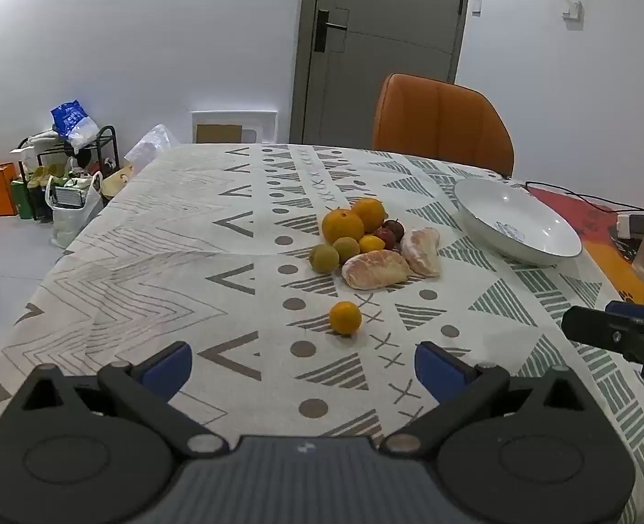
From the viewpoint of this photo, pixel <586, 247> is 46.5cm away.
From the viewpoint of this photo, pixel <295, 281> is 29.9cm away.
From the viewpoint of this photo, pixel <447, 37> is 147.7cm away.
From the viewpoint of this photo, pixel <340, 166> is 52.7cm away.
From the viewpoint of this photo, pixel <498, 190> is 48.4cm away.
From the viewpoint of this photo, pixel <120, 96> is 144.3cm away.
